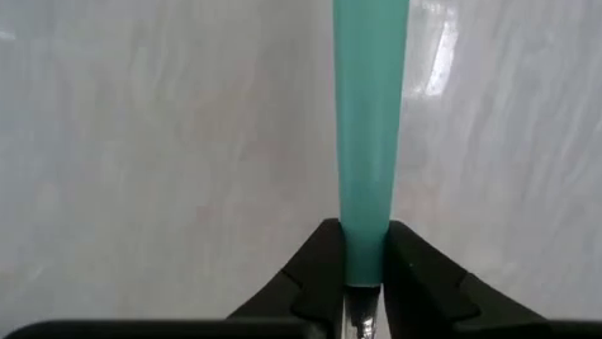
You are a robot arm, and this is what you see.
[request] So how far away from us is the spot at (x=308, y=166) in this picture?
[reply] 7.1 inches.
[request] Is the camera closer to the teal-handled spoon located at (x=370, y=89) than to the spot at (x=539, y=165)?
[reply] Yes.
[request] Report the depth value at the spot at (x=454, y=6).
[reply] 6.5 inches.
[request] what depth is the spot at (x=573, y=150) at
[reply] 7.0 inches.
